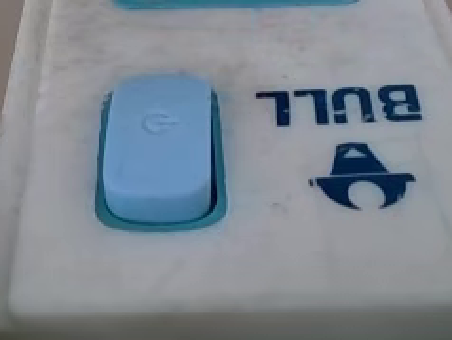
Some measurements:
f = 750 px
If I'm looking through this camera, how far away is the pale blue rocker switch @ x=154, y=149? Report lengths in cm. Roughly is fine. Maybe 7 cm.
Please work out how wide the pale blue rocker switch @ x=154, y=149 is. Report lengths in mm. I'd put it at 11 mm.
